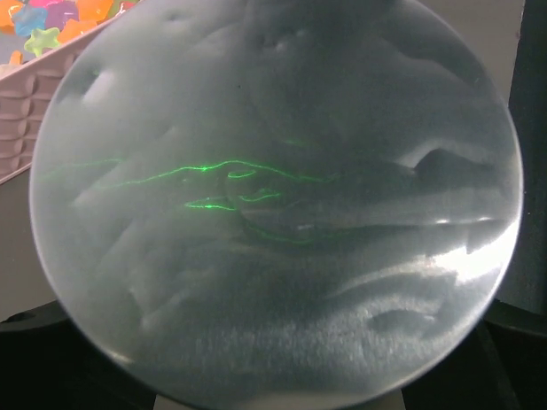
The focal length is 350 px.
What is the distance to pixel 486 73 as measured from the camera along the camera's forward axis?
2.47 inches

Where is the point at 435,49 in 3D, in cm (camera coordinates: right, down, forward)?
(3.1, -2.9, 6.4)

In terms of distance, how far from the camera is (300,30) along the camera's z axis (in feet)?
0.217

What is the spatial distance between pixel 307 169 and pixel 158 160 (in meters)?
0.026

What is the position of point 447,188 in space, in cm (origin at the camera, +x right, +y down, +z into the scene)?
(3.0, -0.3, 5.8)

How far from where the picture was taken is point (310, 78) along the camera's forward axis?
6.4cm

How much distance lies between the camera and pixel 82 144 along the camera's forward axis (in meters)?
0.062

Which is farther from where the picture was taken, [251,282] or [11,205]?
[11,205]

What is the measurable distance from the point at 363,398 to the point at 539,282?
0.152m

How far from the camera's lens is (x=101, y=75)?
2.57 inches

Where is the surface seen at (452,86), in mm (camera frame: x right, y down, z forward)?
(33, -22, 63)

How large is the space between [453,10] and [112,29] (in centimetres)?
20.2

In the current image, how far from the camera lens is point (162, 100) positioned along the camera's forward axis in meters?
0.064

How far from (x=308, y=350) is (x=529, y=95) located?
0.703ft

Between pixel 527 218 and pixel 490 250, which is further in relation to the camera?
pixel 527 218

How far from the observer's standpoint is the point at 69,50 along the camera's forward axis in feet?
0.459

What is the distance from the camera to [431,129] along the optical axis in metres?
0.061

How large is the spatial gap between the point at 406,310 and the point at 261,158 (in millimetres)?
34

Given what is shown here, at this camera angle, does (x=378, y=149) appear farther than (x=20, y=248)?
No

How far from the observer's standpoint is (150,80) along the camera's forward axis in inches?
2.56
